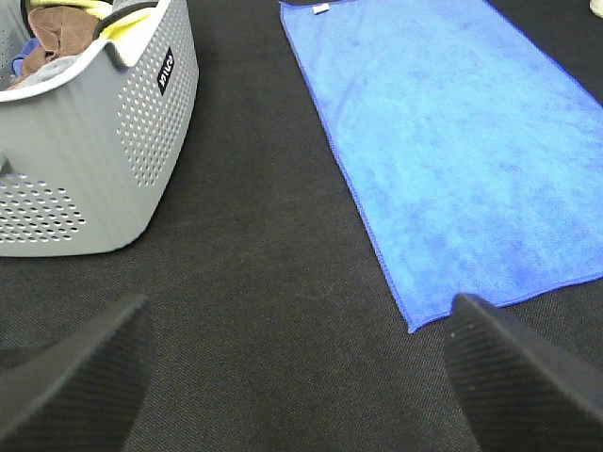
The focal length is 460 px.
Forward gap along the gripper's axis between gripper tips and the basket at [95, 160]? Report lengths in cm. 25.8
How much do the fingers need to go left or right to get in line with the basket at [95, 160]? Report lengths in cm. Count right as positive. -15.7
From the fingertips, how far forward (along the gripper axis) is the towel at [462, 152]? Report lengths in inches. 15.9
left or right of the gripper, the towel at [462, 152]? right
